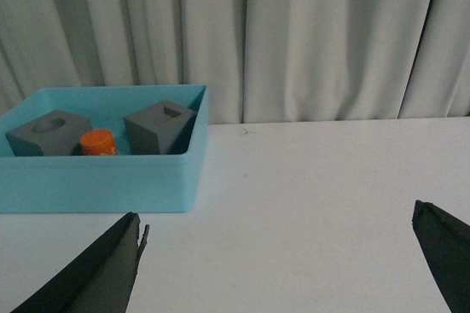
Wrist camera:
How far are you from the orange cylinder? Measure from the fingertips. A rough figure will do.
~44 cm
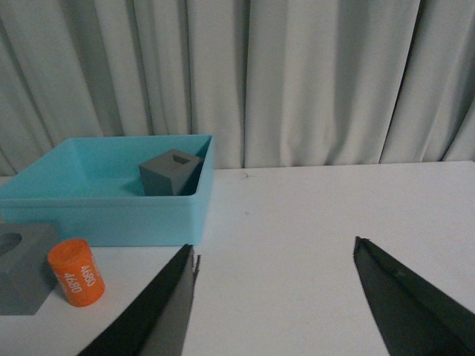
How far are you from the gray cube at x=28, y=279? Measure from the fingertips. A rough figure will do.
~40 cm
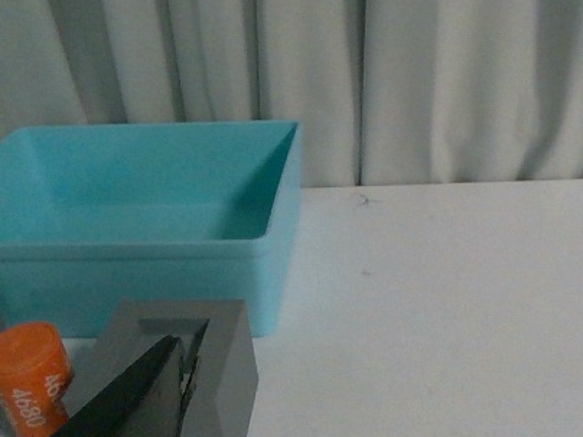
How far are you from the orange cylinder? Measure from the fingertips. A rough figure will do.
~34 cm
